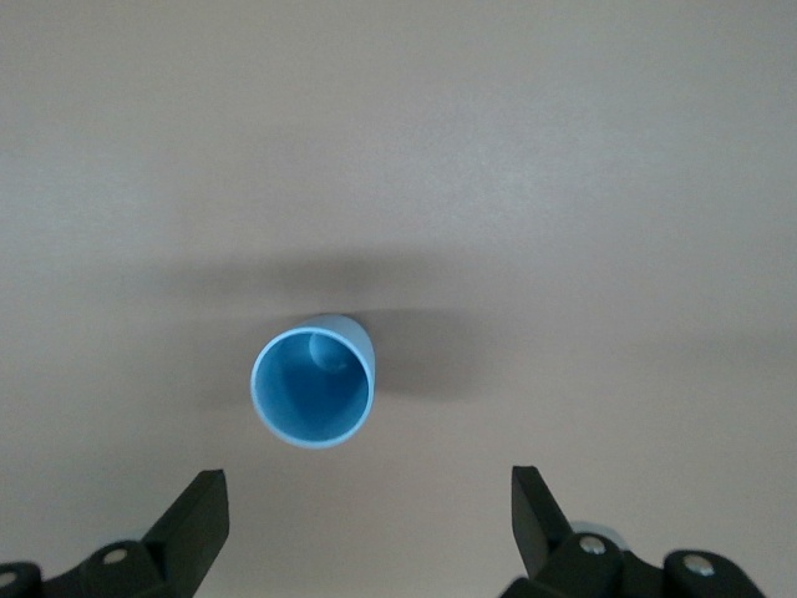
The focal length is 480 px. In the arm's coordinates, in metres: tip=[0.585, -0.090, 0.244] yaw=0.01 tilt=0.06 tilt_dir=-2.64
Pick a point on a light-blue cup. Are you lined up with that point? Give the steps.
Light-blue cup: pixel (314, 376)
Going straight down, the gripper lands at: (400, 332)
Gap right in the picture ≈ -0.070 m
Gap up in the picture ≈ -0.034 m
Picture right, in the arm's axes = (cos(yaw), sin(yaw)) = (cos(0.01), sin(0.01)) = (1.000, 0.010)
Picture up, in the arm's axes = (-sin(yaw), cos(yaw)) = (-0.010, 1.000)
Move = gap right × picture right + gap up × picture up = -0.070 × (1.000, 0.010) + (-0.034) × (-0.010, 1.000) = (-0.070, -0.035) m
Target = tip + move = (0.585, -0.090) + (-0.070, -0.035) = (0.515, -0.125) m
Distance to move = √((-0.070)² + (-0.035)²) = 0.078 m
Lined up (within 0.02 m)? 0.078 ≥ 0.02, so no
